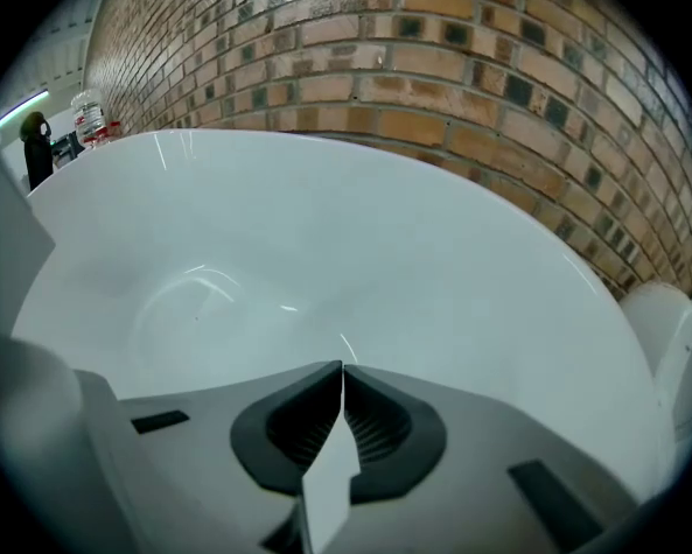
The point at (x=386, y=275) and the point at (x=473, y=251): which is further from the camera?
The point at (x=386, y=275) is the more distant one.
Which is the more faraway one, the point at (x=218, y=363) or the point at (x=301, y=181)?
The point at (x=218, y=363) is farther.
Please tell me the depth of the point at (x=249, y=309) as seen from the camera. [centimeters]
46.8 cm.
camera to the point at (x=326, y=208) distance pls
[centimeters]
Estimated at 31.6 cm.
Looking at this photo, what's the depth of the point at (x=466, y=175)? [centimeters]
Depth: 24.8 cm.
